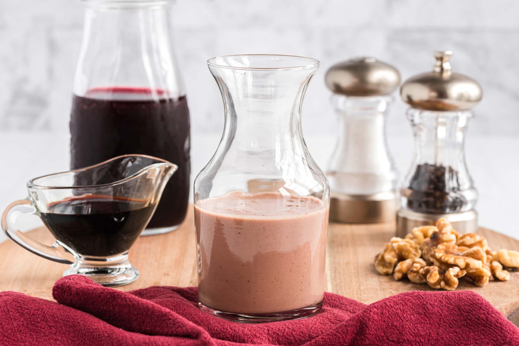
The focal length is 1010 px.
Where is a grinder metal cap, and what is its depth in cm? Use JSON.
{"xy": [441, 88], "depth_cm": 69.3}
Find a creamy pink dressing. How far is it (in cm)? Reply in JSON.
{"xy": [261, 252], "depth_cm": 55.0}
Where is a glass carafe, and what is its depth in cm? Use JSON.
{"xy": [260, 198], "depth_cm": 56.2}
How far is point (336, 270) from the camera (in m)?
0.662
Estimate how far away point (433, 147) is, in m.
0.720
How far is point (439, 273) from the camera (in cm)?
63.3
